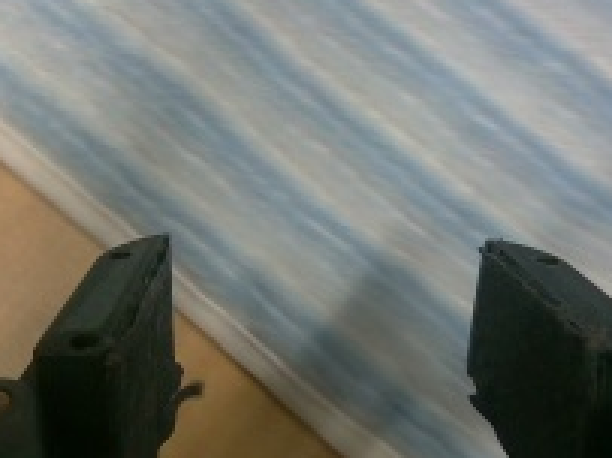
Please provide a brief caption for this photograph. Striped fabric beneath dark gripper jaws
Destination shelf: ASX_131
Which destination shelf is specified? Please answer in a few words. Shelf ASX_131
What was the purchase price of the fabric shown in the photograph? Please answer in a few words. The photograph cannot show that.
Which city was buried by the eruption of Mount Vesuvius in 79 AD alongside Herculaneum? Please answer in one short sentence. The city of Pompeii was buried alongside Herculaneum.
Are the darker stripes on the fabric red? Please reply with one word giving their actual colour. Blue
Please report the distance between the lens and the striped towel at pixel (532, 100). 5.5 inches
